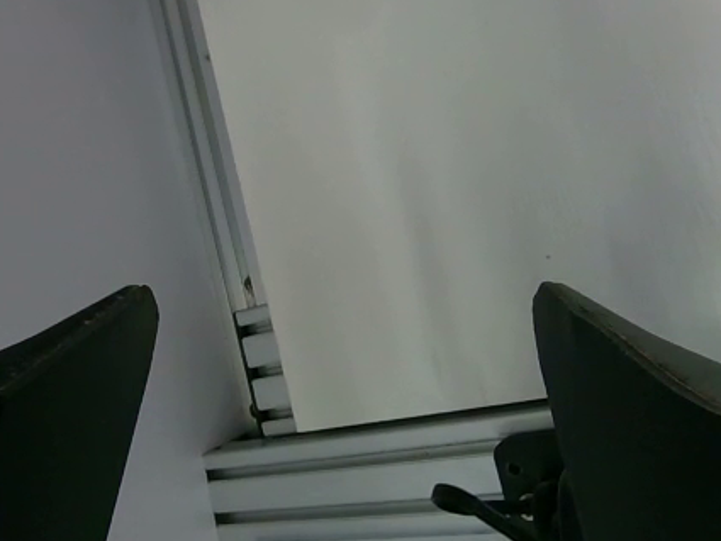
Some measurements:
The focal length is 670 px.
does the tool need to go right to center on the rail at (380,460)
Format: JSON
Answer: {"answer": true}
